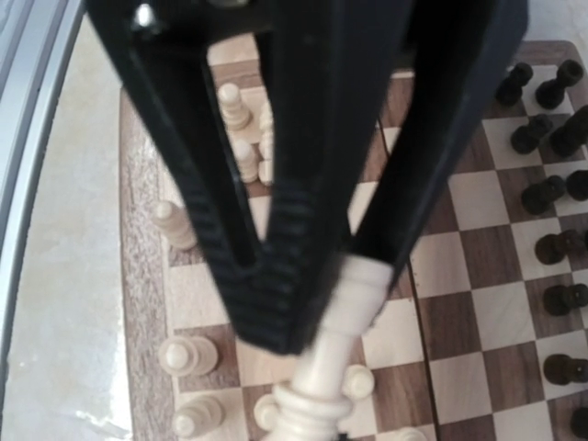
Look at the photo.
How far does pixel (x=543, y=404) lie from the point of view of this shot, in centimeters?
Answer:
20.7 cm
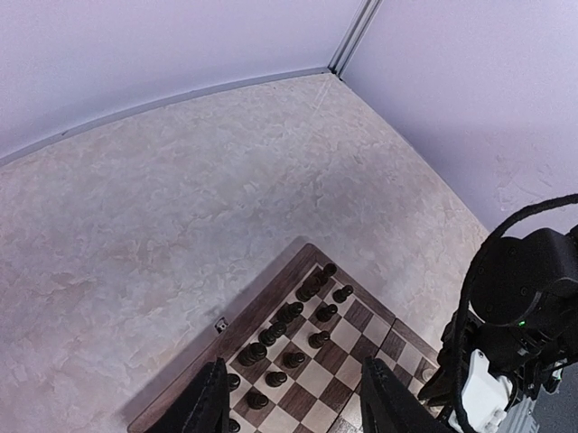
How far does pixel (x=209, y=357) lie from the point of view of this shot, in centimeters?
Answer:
27.1 cm
